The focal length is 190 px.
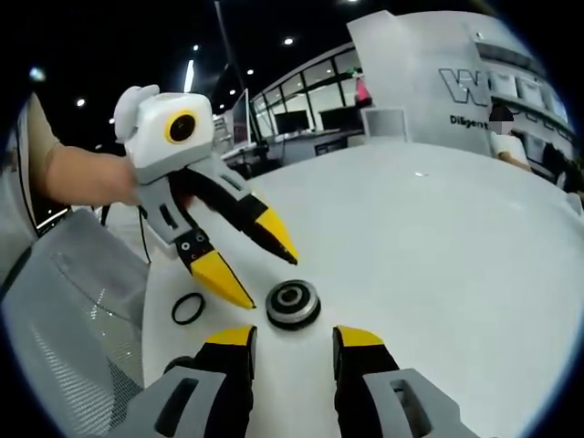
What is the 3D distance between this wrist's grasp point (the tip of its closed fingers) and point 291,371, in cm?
3.9

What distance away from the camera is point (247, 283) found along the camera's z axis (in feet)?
0.644

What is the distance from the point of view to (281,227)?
15.6 centimetres

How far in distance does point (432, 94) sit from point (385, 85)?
60.6cm

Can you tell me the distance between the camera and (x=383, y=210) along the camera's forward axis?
26.6cm

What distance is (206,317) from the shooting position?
16.3 cm

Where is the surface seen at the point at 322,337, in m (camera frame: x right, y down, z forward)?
(0.021, 0.078, 0.127)

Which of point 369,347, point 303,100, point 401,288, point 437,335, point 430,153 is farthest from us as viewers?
point 303,100

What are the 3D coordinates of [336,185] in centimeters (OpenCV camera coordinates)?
(9.0, -10.0, 39.9)

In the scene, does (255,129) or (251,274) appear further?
(255,129)

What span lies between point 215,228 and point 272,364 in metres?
0.284

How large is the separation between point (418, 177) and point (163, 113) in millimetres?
458

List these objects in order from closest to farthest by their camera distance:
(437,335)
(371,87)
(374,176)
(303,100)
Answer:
1. (437,335)
2. (374,176)
3. (371,87)
4. (303,100)

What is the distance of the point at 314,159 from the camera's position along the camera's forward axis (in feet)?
2.391

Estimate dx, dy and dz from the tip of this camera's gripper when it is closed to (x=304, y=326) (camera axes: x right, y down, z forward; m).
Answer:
(0.004, 0.010, 0.009)

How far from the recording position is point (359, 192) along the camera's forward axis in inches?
13.41

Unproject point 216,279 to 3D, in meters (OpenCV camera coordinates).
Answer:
(-0.050, 0.031, 0.115)

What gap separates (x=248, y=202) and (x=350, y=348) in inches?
5.07

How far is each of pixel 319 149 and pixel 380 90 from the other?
3.898ft

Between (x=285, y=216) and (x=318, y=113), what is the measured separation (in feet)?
13.224

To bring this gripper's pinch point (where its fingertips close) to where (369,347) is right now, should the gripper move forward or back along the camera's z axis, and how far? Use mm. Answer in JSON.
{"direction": "back", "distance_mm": 57}

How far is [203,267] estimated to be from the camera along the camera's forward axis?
0.116 metres

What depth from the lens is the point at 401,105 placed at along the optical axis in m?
1.707

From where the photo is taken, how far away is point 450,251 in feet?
0.527

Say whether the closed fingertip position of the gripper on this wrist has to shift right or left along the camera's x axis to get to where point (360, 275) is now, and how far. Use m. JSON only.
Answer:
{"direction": "right", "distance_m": 0.059}

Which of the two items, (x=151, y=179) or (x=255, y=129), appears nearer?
(x=151, y=179)

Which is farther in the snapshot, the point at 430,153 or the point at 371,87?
the point at 371,87
